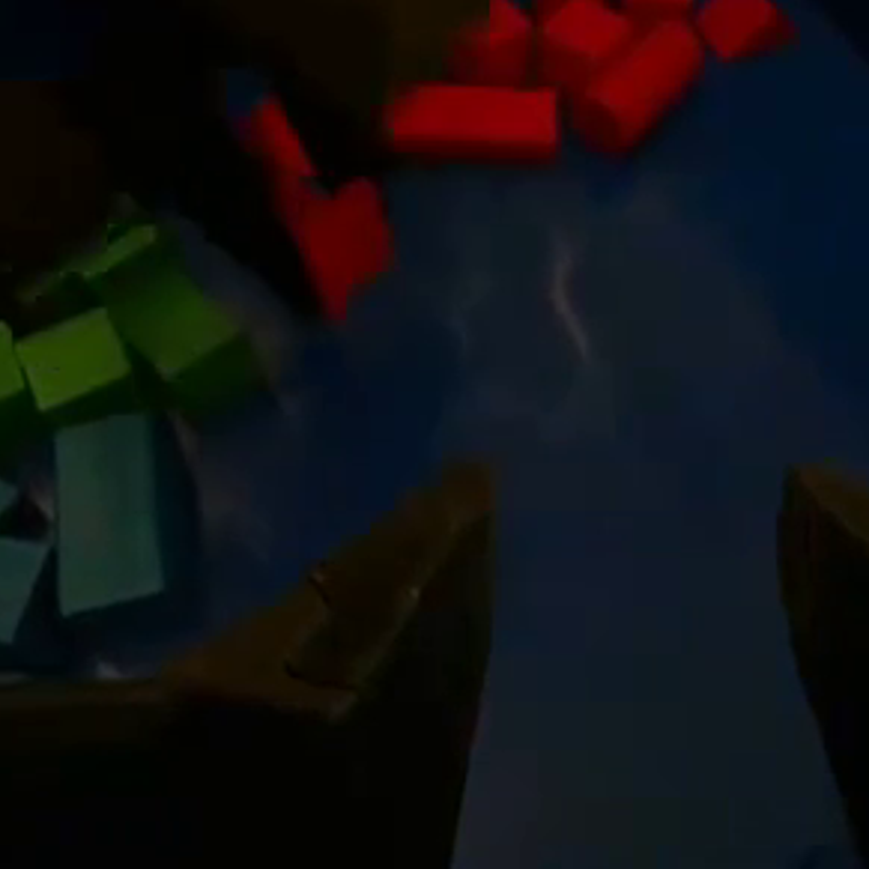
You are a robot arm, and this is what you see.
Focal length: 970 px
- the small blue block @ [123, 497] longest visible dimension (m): 0.061
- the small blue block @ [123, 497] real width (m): 0.038
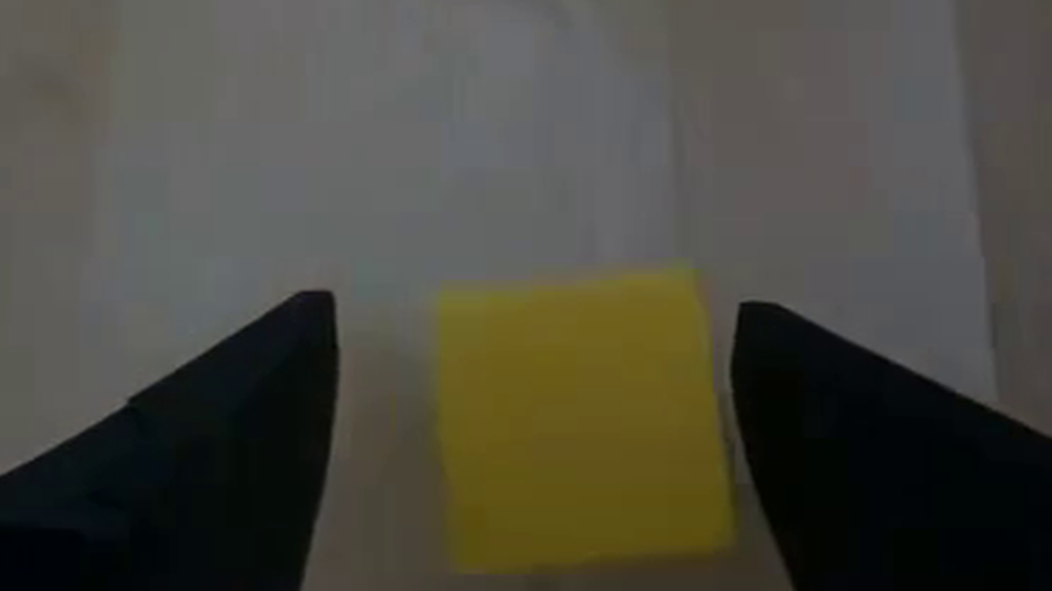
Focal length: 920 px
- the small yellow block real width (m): 0.029
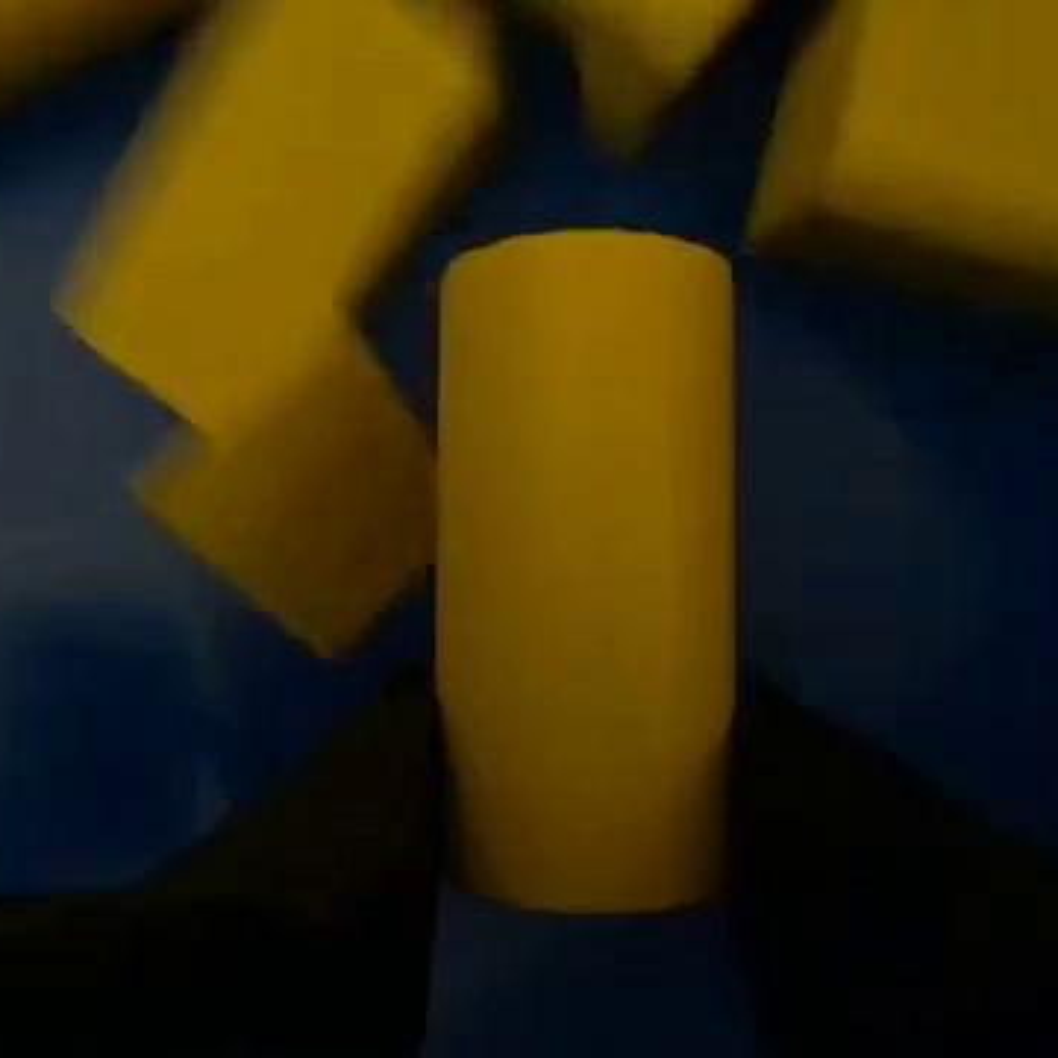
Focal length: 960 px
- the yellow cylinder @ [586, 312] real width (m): 0.027
